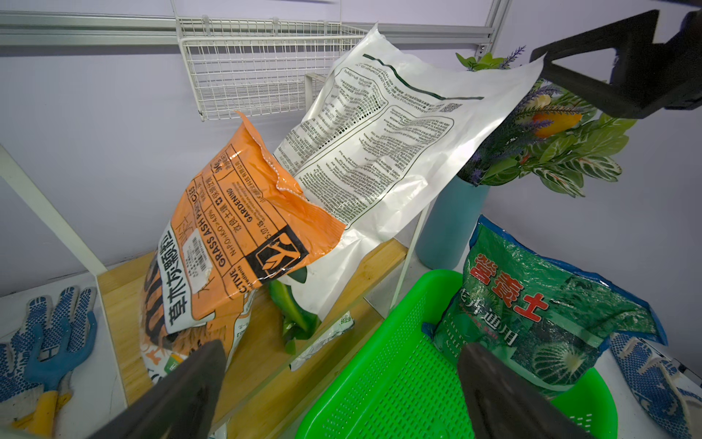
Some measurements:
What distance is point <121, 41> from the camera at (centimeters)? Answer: 33 cm.
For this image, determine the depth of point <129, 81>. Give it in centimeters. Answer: 37 cm.
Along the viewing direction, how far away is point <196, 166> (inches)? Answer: 19 in.
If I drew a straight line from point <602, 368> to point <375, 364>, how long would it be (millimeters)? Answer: 422 mm.
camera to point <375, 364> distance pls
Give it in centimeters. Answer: 35 cm.
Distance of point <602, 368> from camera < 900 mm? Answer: Yes.
